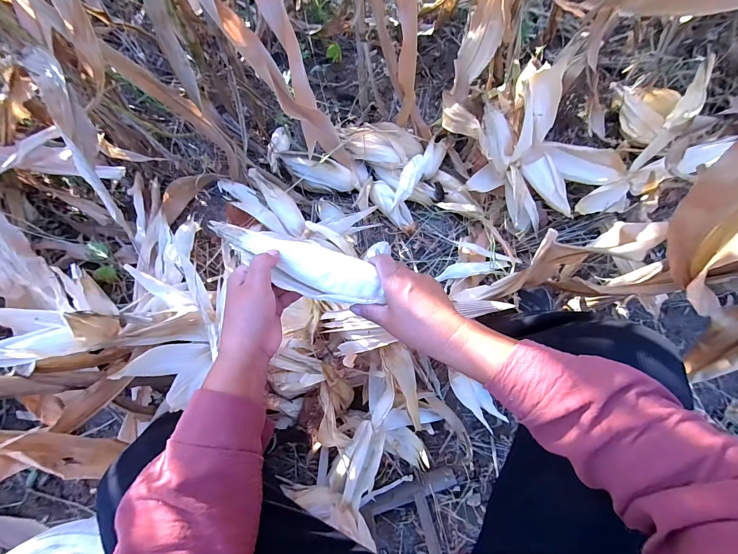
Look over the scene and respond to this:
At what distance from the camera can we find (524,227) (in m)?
0.710

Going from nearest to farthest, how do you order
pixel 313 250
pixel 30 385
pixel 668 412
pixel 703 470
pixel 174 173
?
1. pixel 703 470
2. pixel 668 412
3. pixel 313 250
4. pixel 30 385
5. pixel 174 173

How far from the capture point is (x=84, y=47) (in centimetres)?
50.4

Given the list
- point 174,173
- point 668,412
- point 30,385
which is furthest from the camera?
point 174,173

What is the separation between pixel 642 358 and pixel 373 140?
669mm

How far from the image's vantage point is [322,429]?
556 mm

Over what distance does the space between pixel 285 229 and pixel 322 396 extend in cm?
38.1

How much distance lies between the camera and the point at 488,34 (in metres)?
0.621

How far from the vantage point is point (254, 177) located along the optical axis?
753 millimetres

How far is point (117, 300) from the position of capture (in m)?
0.718

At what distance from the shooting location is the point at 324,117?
0.647m

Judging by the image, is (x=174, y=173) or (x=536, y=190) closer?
(x=536, y=190)

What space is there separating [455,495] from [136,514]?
605mm

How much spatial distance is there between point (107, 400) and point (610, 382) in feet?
2.137

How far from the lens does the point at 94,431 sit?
0.730 m

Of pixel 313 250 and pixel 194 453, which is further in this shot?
pixel 313 250

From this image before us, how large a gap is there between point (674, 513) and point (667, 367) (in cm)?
12.8

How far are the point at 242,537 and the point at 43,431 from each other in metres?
0.332

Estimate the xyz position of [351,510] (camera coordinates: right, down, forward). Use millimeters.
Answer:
(-33, 436, 597)

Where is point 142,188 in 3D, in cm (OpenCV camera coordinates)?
(-55.5, -21.6, 78.4)

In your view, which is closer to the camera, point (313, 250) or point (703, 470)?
point (703, 470)

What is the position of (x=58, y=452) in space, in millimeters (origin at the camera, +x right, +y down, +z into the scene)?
(-403, 227, 414)

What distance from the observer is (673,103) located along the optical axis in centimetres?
75.7
